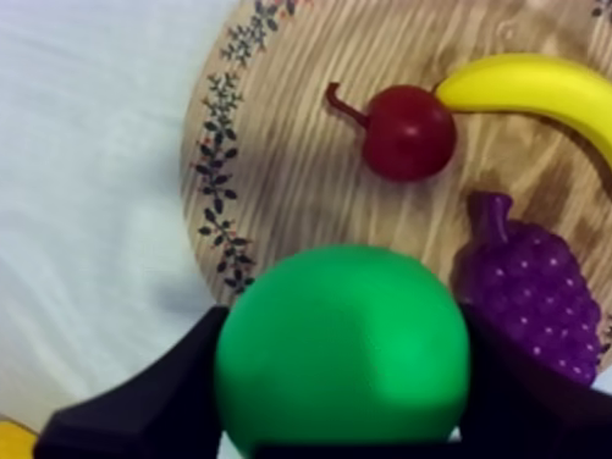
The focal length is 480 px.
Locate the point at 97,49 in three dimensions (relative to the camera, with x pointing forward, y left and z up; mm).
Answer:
(273, 139, 118)

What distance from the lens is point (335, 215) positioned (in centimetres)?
27.8

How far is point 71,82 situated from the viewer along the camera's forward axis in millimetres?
281

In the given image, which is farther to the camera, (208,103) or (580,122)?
(208,103)

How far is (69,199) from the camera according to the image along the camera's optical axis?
0.303 meters

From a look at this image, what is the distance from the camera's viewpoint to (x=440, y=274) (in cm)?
27.9

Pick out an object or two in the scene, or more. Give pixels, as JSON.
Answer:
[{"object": "pear", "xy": [343, 347]}]

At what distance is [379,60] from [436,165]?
0.072 m

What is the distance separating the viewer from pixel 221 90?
0.258 meters

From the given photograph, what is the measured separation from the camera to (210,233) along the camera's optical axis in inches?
11.06

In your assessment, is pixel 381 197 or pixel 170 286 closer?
pixel 381 197

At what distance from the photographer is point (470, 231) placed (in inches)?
10.60

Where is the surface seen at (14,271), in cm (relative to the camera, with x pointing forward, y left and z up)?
(32.7, 23.6, -3.3)

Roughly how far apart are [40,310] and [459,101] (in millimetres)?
336

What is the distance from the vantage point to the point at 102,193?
0.298m

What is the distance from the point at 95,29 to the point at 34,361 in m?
0.273

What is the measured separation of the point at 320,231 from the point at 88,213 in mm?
162

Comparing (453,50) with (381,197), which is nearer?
(453,50)
